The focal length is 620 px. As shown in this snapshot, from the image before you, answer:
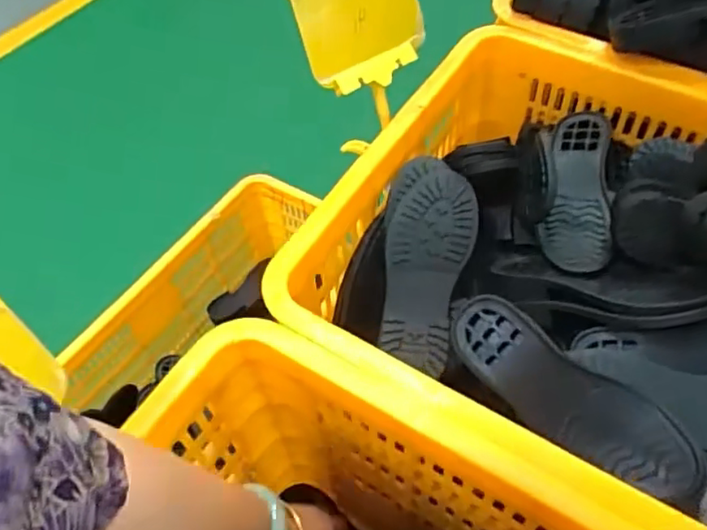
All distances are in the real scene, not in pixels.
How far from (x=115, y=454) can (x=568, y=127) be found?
21.54 inches

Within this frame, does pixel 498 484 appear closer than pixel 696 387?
Yes

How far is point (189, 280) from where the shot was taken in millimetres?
1084

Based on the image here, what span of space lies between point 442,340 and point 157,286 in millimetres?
664

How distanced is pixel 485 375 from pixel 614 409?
97 mm

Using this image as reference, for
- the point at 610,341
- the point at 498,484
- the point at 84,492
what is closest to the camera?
the point at 84,492

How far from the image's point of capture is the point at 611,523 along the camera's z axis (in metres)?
0.37

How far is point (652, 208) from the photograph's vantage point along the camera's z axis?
1.704 ft

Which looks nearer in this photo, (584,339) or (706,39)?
(584,339)

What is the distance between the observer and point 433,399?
0.43 m

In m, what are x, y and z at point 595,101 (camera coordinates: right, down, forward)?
(0.266, -0.179, 0.664)

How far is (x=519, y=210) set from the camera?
59.7cm

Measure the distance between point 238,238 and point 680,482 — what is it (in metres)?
0.86

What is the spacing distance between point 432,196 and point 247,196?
2.113 feet

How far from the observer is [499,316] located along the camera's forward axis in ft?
1.59

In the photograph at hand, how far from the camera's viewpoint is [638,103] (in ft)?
2.07

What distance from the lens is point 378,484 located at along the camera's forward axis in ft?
1.89

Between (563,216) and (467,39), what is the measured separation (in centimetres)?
22.0

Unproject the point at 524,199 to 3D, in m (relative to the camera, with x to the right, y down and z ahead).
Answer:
(0.166, -0.064, 0.590)

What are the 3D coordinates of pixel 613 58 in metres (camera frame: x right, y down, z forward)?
(0.270, -0.214, 0.626)

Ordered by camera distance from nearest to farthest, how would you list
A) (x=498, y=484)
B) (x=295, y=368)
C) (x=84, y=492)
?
(x=84, y=492) < (x=498, y=484) < (x=295, y=368)

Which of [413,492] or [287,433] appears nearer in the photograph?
[413,492]

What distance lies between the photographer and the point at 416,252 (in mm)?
555
